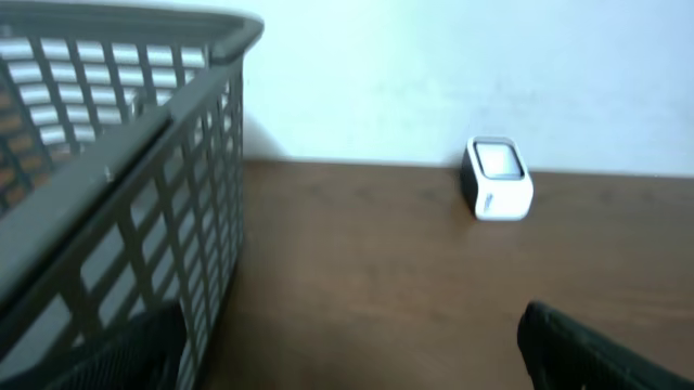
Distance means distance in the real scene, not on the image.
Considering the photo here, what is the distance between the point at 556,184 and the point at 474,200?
0.219 meters

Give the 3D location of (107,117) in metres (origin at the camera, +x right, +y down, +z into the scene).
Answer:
(-0.270, -0.087, 0.390)

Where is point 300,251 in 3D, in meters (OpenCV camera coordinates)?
(-0.066, 0.076, 0.474)

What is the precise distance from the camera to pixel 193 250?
243 mm

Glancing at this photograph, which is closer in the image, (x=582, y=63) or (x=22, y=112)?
(x=22, y=112)

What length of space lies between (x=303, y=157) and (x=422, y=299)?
361 millimetres

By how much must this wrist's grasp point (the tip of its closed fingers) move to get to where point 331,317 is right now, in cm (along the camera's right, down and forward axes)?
(-2.0, 10.3, 29.8)

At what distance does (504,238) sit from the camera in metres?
0.520

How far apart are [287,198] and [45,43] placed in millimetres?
339

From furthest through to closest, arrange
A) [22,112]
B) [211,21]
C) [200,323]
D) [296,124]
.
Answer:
[296,124] → [22,112] → [211,21] → [200,323]

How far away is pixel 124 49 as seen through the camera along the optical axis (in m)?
0.353

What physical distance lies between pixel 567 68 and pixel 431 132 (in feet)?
0.803

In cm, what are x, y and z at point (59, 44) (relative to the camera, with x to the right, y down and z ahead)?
(-28.9, -15.0, 34.6)

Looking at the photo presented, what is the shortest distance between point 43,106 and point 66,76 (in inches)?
1.74

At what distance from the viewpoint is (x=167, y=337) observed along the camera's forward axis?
8.9 cm

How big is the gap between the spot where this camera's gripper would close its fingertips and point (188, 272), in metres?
0.179

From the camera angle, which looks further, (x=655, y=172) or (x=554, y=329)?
(x=655, y=172)

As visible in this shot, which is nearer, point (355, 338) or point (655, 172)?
point (355, 338)

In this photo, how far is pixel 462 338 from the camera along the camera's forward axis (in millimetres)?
382

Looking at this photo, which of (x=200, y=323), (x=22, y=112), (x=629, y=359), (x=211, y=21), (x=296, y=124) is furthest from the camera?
(x=296, y=124)

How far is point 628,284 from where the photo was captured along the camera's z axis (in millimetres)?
460

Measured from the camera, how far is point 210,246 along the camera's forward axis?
284mm

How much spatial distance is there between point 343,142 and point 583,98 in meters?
0.432

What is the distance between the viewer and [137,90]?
37.4cm

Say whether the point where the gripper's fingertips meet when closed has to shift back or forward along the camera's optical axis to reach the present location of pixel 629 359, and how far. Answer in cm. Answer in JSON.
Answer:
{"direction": "back", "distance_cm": 3.2}

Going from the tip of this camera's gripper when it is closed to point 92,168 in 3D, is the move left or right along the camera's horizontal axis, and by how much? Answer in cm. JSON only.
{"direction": "left", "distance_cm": 8.0}

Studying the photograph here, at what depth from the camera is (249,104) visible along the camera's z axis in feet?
1.994
